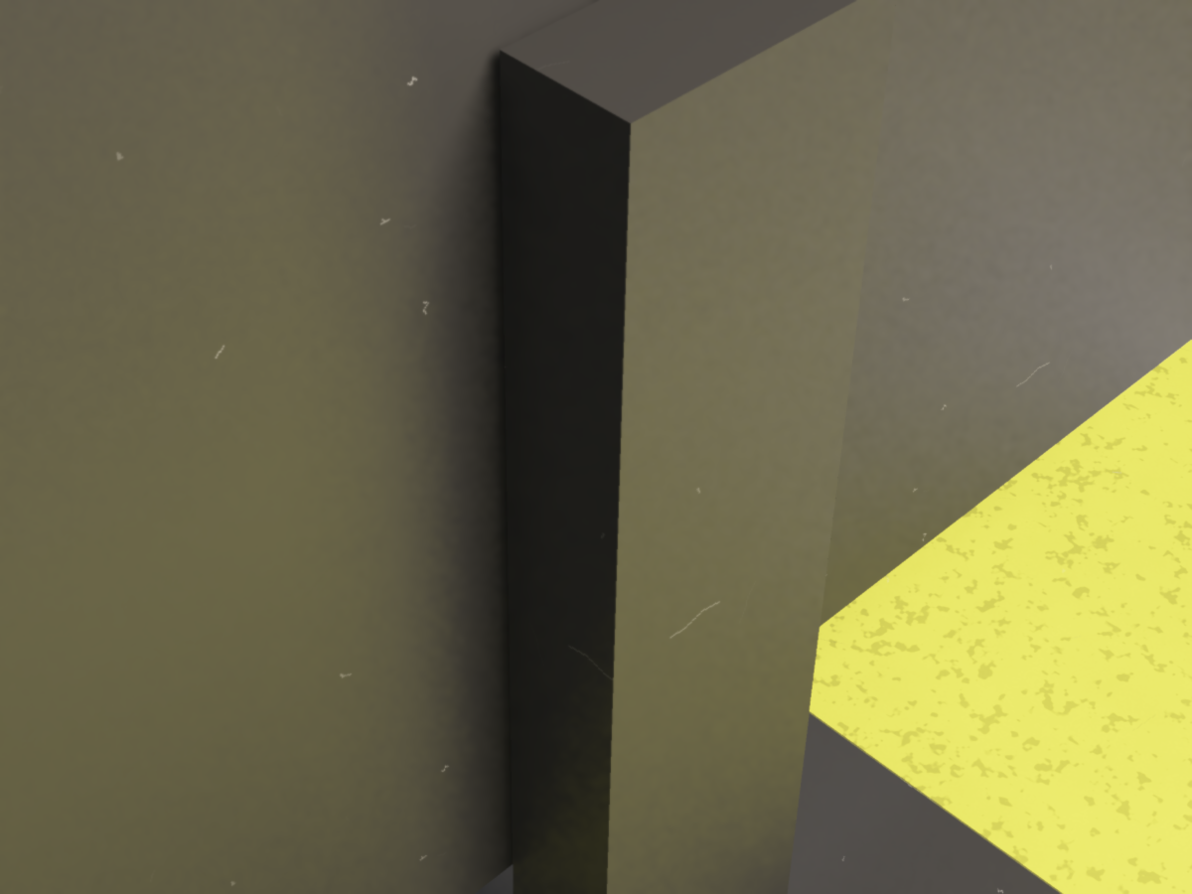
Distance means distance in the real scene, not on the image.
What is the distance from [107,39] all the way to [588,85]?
6.9 cm

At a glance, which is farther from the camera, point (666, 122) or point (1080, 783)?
point (1080, 783)

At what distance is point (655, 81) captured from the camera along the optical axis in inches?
11.41

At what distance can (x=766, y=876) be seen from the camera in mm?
442

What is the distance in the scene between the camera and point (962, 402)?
46.2 cm

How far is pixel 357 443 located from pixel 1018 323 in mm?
194

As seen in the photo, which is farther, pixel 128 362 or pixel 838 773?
pixel 838 773

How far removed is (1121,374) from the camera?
1.706 feet

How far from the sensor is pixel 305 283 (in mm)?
292

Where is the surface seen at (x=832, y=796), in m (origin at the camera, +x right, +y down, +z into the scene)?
(0.059, 0.088, 0.544)

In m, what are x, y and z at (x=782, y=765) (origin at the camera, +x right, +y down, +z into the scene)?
(0.036, 0.062, 0.420)

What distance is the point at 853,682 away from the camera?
23.07 inches

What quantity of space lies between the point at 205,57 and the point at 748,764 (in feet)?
0.650

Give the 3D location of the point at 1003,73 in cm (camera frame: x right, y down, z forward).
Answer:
(7.6, -7.0, 40.4)

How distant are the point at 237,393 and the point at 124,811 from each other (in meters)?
0.070

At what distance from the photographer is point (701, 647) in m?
0.371

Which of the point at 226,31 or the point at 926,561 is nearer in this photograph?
the point at 226,31

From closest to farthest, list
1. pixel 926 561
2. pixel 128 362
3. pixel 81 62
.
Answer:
pixel 81 62, pixel 128 362, pixel 926 561

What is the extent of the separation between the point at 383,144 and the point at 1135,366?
0.929 ft

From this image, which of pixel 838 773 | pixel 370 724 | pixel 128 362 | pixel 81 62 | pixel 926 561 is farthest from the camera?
pixel 926 561

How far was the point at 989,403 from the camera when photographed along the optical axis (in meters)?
0.473

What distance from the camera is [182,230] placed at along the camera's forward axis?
0.271 m
